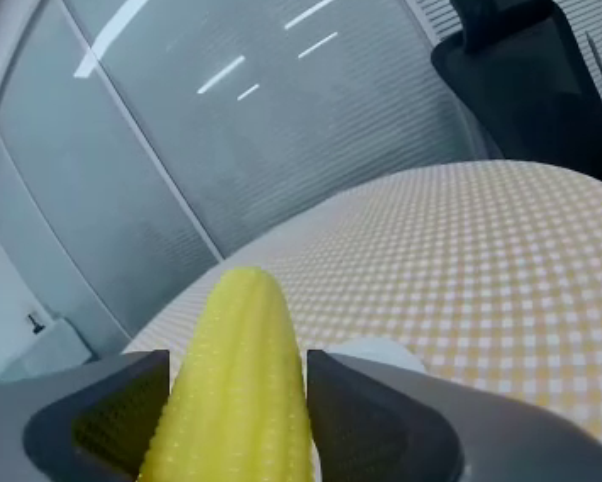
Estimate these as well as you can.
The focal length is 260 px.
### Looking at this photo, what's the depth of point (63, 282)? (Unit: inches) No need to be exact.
Around 55 inches.

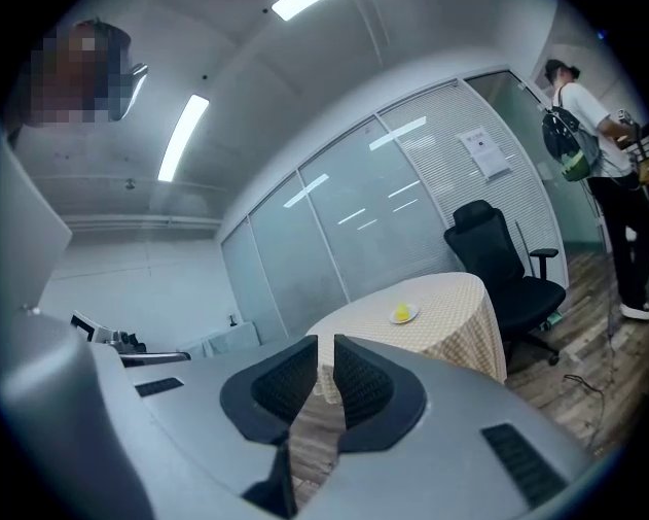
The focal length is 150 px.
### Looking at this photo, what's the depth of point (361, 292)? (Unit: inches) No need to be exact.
Around 59 inches.

